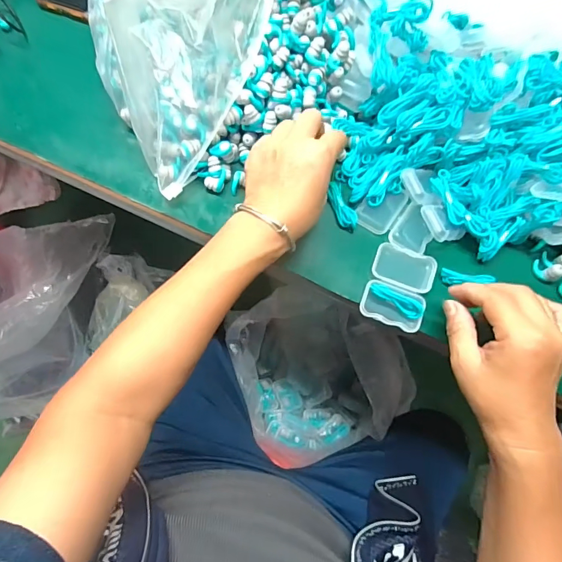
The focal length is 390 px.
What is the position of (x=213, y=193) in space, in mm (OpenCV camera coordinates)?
(-71, -86, 395)

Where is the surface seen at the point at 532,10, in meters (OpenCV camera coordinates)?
(0.253, -0.277, 0.471)

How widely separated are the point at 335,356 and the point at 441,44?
1.479ft

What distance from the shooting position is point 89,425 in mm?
238

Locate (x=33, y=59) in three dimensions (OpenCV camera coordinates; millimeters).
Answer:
(-277, -244, 417)

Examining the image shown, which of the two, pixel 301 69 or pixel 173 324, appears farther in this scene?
pixel 301 69

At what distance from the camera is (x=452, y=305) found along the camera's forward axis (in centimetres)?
34.7

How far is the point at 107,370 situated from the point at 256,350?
33.9cm

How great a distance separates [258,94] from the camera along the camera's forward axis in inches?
14.52

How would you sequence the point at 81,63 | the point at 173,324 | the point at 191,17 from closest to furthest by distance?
the point at 173,324 < the point at 191,17 < the point at 81,63

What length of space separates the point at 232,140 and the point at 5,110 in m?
0.247

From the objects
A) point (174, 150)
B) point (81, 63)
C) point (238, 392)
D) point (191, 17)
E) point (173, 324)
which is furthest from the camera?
point (238, 392)

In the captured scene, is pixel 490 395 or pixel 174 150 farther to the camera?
pixel 174 150

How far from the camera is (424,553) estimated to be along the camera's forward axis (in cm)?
46.4

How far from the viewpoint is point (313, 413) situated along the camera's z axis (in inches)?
26.01

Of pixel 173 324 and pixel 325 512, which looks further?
pixel 325 512

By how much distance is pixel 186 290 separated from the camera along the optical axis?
298mm

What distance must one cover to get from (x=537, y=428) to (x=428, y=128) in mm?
265

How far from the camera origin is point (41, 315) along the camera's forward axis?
61.4 centimetres

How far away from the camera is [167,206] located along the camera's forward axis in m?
0.383

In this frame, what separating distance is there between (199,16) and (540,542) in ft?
1.548

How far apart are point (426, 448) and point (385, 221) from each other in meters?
0.335

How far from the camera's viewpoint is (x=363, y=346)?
550 mm
